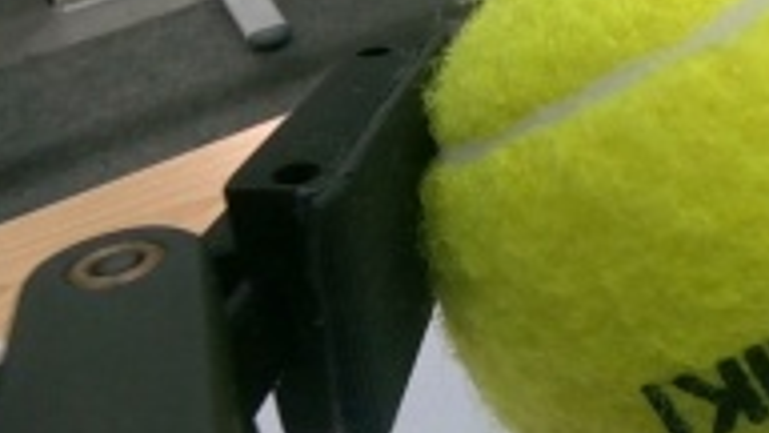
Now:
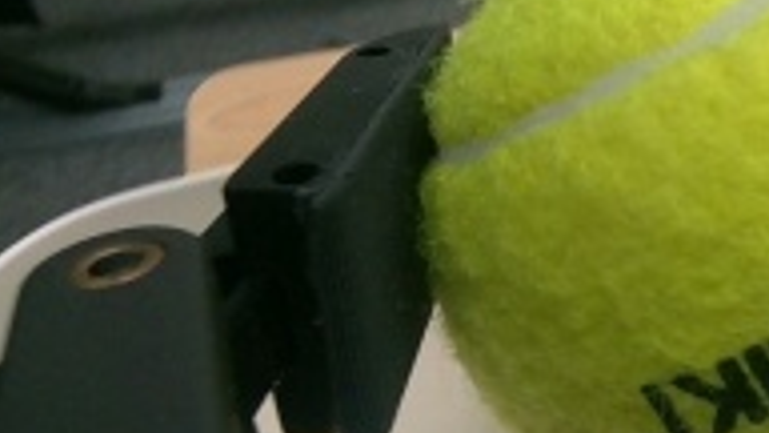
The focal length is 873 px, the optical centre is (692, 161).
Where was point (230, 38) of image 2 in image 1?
out of view
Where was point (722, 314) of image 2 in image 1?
moved
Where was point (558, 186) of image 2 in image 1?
moved
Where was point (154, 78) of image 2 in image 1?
out of view
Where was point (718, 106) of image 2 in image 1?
moved
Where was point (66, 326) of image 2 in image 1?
on the gripper
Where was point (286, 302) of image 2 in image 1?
on the gripper
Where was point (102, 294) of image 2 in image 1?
on the gripper
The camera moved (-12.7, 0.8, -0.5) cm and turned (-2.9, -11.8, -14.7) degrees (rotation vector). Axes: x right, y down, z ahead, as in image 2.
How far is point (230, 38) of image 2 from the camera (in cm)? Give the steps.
Same point in image 1: out of view, so can't triangulate
Depth by eye ≈ 134.6 cm
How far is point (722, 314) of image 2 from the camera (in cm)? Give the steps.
Same point in image 1: it moved, so can't triangulate
Depth by eye ≈ 7.3 cm
